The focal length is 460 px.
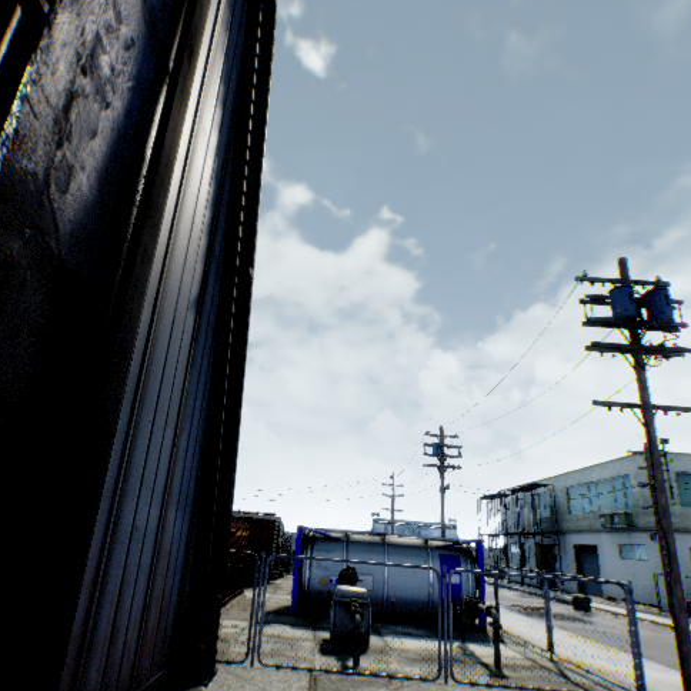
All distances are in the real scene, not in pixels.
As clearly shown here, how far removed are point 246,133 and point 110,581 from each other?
710 cm

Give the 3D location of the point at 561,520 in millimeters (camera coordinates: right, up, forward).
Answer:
(19364, -15964, 41403)

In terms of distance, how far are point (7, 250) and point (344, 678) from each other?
7.42 metres

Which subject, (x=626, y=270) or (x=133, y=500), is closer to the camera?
(x=133, y=500)

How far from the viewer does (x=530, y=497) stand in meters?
42.0

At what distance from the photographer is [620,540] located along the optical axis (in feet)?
110

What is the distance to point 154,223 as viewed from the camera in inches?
153

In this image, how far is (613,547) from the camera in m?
34.3

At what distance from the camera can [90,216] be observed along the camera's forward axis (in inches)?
124

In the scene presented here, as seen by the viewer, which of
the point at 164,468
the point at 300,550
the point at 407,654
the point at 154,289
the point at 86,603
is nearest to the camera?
the point at 86,603

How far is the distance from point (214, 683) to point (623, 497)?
3612 centimetres

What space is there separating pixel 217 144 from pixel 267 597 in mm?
18765

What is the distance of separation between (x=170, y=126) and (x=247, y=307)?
359cm

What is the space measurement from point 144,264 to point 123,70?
144 cm

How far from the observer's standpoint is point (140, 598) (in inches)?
170

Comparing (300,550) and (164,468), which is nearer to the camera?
(164,468)

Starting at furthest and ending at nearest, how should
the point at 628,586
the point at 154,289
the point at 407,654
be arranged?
the point at 407,654
the point at 628,586
the point at 154,289

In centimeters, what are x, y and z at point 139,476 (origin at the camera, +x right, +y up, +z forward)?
(-200, -127, 418)

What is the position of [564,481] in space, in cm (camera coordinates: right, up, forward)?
(1960, -1249, 4170)

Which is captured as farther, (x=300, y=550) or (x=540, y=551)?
(x=540, y=551)

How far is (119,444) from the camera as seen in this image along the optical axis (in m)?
3.74

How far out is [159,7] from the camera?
4225 mm

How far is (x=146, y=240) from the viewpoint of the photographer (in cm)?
373
